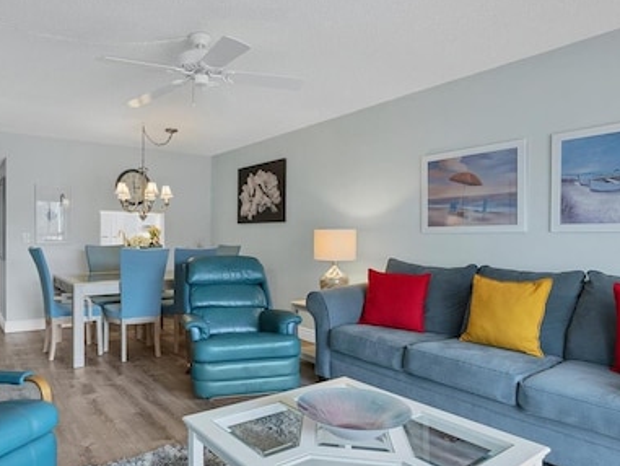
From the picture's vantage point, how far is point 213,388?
10.4 feet

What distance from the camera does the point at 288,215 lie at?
5411mm

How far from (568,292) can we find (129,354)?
3631 mm

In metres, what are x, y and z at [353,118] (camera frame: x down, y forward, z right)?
(-1.13, 4.65, 0.40)

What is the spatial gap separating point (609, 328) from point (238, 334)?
88.2 inches

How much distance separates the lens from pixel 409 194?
4.17 metres

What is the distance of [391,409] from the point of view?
2028mm

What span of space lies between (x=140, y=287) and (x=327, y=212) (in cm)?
206

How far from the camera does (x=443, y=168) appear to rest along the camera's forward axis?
3.92 metres

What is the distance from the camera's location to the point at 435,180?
157 inches

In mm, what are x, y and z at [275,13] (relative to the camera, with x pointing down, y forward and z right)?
(-1197, 2490, -199)

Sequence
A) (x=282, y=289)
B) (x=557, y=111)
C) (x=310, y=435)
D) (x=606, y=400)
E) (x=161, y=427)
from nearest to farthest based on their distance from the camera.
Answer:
(x=310, y=435) → (x=606, y=400) → (x=161, y=427) → (x=557, y=111) → (x=282, y=289)

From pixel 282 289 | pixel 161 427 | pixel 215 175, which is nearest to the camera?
pixel 161 427

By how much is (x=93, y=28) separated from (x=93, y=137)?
317cm

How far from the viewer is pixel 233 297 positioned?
12.5 feet

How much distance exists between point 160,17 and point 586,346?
2.97 m

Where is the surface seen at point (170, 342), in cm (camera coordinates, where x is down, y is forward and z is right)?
(120, 489, -154)

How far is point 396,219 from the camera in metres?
4.27

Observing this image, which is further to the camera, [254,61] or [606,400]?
[254,61]

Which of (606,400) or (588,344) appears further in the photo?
(588,344)

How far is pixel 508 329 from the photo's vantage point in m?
2.98

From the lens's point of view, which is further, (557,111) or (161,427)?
(557,111)

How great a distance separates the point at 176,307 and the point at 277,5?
272 centimetres
